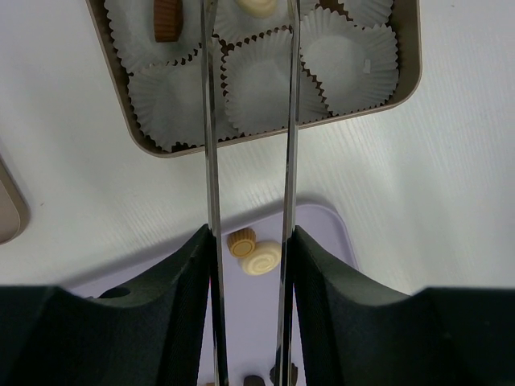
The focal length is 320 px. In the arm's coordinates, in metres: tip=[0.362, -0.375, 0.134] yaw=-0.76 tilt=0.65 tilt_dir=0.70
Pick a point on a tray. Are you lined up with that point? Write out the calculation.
Tray: pixel (405, 20)
Going straight down, the gripper lands at: (240, 184)
Error right in the picture ~ 0.101 m
Error up in the picture ~ 0.113 m
Picture right, in the arm's axes = (cos(yaw), sin(yaw)) = (cos(-0.76), sin(-0.76)) = (0.725, -0.689)
Picture up, in the arm's axes = (-sin(yaw), cos(yaw)) = (0.689, 0.725)
Move = error right * picture right + error up * picture up = 0.101 * (0.725, -0.689) + 0.113 * (0.689, 0.725) = (0.151, 0.012) m
Goal = tip + move = (0.362, -0.375) + (0.151, 0.012) = (0.513, -0.363) m
Length of the move = sqrt(0.151**2 + 0.012**2) = 0.151 m
Lined up (within 0.02 m)? 0.151 >= 0.02, so no
